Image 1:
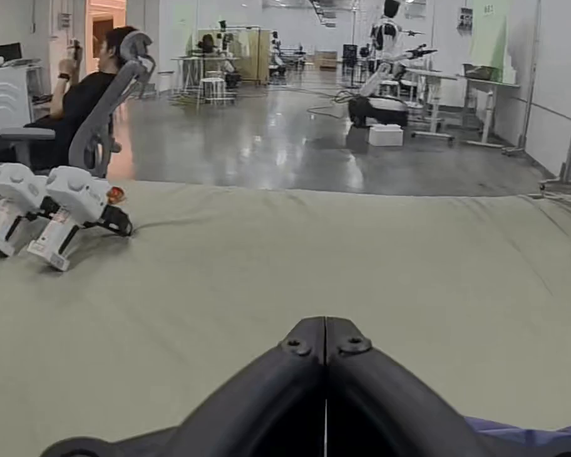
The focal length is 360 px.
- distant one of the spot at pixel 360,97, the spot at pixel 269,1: The spot at pixel 269,1
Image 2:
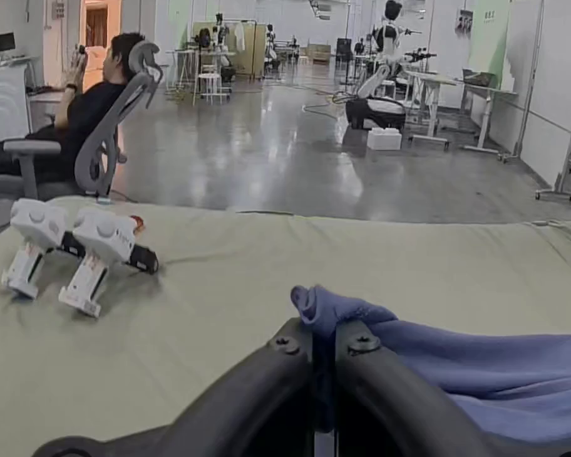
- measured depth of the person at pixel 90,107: 1.27 m
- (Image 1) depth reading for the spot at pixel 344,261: 0.66 m
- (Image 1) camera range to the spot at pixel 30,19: 5.03 m
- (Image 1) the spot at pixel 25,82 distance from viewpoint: 1.96 m
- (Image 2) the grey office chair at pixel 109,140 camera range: 1.42 m
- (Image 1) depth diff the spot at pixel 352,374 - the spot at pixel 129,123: -4.23 m
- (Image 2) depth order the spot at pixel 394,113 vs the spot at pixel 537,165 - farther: The spot at pixel 394,113
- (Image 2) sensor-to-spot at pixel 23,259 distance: 0.64 m
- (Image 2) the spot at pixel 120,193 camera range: 2.29 m
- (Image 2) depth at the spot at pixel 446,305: 0.68 m
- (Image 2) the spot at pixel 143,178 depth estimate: 2.54 m
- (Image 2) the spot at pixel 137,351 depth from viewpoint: 0.57 m
